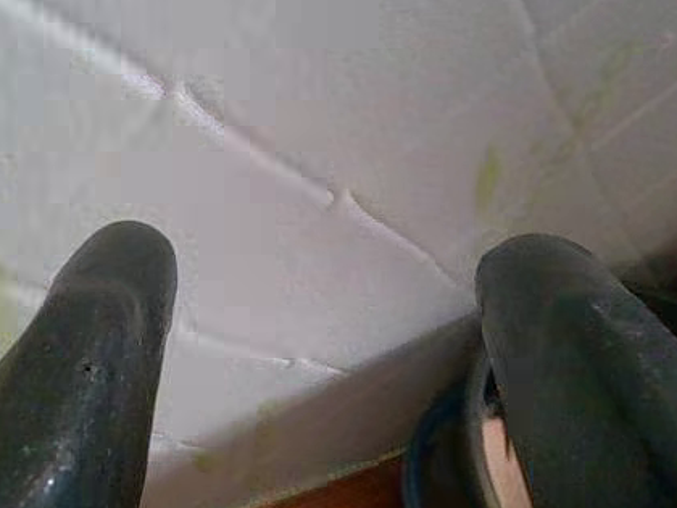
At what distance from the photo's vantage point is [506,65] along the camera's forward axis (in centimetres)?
27.1

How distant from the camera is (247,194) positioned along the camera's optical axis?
0.26 metres

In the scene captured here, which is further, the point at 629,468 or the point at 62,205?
the point at 62,205

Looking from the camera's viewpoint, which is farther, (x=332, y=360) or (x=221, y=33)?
(x=332, y=360)

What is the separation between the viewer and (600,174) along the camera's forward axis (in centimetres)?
39.3

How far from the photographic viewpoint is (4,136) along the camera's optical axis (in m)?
0.19

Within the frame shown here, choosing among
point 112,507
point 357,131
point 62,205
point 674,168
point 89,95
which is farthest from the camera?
point 674,168

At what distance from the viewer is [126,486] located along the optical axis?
6.9cm

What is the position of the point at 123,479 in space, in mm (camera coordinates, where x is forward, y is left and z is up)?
(68, 22, -24)

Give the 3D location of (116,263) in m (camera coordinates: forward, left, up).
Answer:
(0.082, 0.028, -0.001)

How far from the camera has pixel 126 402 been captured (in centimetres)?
6.8

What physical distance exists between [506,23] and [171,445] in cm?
33.8

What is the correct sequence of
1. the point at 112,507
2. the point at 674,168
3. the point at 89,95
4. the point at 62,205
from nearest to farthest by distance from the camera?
the point at 112,507 < the point at 89,95 < the point at 62,205 < the point at 674,168

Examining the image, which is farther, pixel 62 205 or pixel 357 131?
pixel 357 131

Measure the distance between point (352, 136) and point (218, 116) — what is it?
0.06 m

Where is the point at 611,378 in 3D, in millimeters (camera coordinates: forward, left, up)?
(69, -27, -12)

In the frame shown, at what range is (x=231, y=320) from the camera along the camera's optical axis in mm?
339

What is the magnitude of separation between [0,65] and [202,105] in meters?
0.06

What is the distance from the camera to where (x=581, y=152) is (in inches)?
14.19

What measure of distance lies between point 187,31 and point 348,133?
0.287 feet

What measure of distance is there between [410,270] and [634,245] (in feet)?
0.75

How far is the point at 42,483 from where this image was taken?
55 millimetres

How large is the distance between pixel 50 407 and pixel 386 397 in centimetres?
50.2
